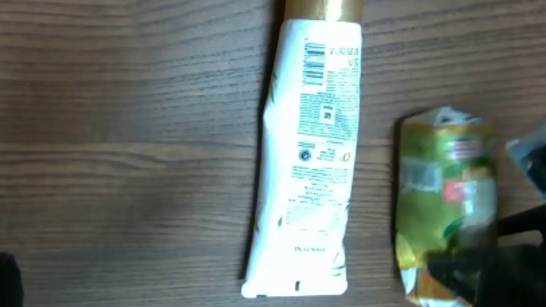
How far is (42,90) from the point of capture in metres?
0.260

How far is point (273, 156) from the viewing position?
282 mm

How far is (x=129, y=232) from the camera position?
0.939 ft

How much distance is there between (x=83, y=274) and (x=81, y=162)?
0.074 metres

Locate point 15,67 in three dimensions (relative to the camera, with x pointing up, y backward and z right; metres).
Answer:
(0.053, -0.254, -0.159)

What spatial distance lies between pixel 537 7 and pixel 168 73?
10.93 inches

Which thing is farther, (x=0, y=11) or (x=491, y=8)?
(x=491, y=8)

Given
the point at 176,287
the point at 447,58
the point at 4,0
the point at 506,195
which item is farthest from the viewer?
the point at 506,195

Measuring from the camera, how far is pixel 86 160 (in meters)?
0.273

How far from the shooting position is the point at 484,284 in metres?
0.092

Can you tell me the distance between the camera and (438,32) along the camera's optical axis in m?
0.317

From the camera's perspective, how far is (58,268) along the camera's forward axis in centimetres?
27.9

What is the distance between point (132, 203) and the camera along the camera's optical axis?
28.4cm

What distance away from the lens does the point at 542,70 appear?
0.341 metres

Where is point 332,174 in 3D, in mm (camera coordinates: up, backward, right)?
(-13, -280, 36)

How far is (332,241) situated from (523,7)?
0.743 feet

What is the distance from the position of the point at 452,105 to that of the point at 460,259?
0.110 m

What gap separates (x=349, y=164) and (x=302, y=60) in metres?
0.073

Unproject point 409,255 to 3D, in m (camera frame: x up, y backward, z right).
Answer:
(-0.070, -0.314, 0.094)

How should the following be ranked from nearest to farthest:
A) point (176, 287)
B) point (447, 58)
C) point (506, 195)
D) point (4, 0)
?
point (4, 0) → point (176, 287) → point (447, 58) → point (506, 195)

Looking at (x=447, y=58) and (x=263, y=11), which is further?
(x=447, y=58)
